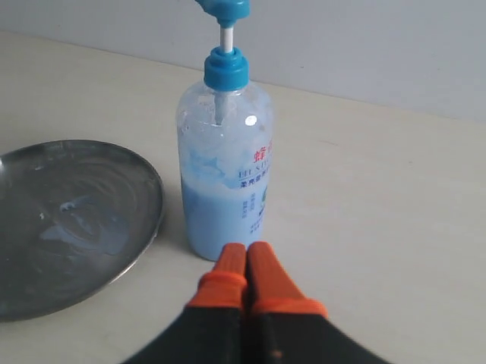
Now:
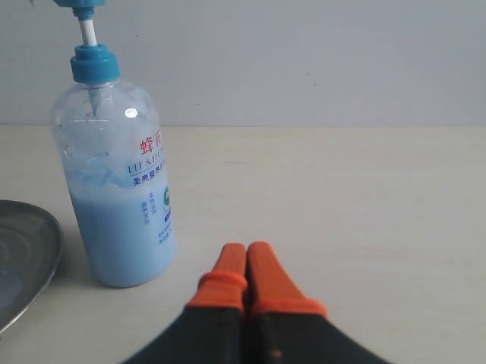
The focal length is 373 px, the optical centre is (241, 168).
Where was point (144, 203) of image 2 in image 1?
[246, 202]
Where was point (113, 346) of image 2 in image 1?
hidden
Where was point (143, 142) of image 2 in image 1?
[258, 151]
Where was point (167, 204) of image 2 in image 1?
[264, 200]
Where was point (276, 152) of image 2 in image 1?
[376, 140]
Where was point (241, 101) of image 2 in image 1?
[350, 74]
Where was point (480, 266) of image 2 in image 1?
out of view
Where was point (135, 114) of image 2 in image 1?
[254, 122]
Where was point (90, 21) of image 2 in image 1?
[231, 29]
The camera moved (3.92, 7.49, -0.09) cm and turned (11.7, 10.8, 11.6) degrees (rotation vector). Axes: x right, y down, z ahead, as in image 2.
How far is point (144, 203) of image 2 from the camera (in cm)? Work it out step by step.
Same point in image 1: (246, 202)
Lens distortion: small
Without the rotation = (246, 202) rotated by (-11.7, -10.8, -11.6) degrees = (189, 288)
Disparity in y = 288 − 203 = 85 px
Pixels from centre = 288 − 168 = 120 px
Depth = (focal length × move down − pixels from centre × move ahead) ÷ disparity = (373 × 7.49 − 120 × (-0.09)) ÷ 85 = (2793.77 − (-10.8)) ÷ 85 = 2804.57 ÷ 85 = 33.0 cm
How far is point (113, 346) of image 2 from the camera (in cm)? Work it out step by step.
Same point in image 1: hidden, so can't triangulate
Depth by eye ≈ 31.3 cm
